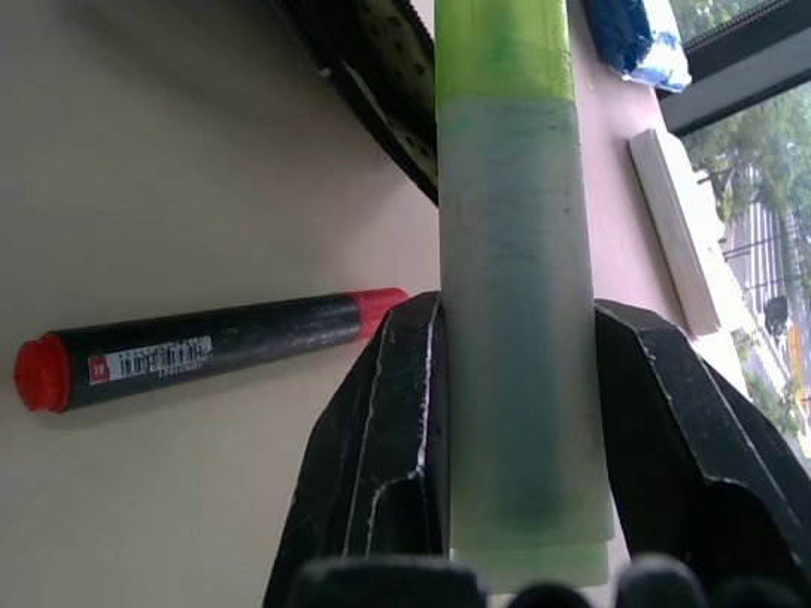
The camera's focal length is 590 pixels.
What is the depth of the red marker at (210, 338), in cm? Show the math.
True span ≈ 1.6 cm
Endpoints: (204, 311), (219, 375)
Apparent span = √((219 − 204)² + (375 − 311)²) = 66 px
Distance from the camera = focal length × true span / apparent span = 590 × 1.6 / 66 = 14.3 cm
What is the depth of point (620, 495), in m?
0.077
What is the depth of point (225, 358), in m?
0.142
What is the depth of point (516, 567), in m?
0.082
